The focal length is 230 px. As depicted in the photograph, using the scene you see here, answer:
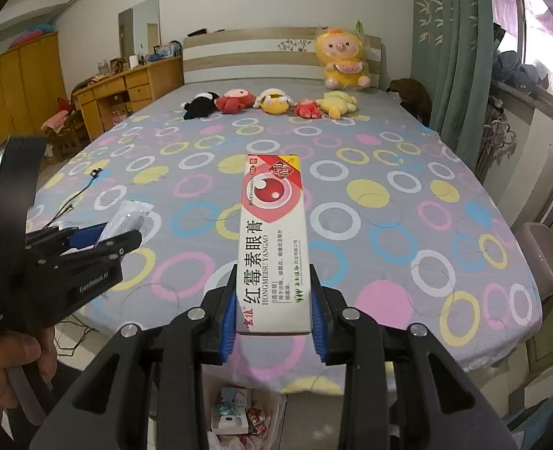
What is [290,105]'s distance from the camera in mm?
989

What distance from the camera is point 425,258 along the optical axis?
369 millimetres

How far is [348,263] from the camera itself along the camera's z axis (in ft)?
1.224

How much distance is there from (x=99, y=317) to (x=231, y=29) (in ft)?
7.291

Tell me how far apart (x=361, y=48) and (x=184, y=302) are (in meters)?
1.840

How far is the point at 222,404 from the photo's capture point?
0.492 m

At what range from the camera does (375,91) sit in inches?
56.61

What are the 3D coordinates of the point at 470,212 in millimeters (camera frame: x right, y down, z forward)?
(530, -28, 455)

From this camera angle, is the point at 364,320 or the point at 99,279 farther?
the point at 99,279

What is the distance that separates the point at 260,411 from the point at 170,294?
0.479 metres

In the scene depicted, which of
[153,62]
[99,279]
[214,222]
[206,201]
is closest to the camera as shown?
[99,279]

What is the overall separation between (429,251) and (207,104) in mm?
1093

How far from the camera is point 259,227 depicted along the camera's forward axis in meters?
0.108

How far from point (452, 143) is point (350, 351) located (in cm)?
141.1

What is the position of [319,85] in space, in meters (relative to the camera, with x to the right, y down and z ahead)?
(0.329, -1.063, 1.490)

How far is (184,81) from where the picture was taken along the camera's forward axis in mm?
1756

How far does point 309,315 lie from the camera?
9.1 centimetres

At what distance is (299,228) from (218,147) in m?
0.669

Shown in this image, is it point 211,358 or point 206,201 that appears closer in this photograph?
point 211,358

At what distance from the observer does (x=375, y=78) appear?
58.95 inches

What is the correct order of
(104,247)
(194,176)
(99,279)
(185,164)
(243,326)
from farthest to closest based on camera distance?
1. (185,164)
2. (194,176)
3. (104,247)
4. (99,279)
5. (243,326)

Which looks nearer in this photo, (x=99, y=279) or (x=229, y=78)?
(x=99, y=279)

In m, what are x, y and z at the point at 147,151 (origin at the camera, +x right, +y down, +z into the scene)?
(-0.475, -0.266, 0.714)
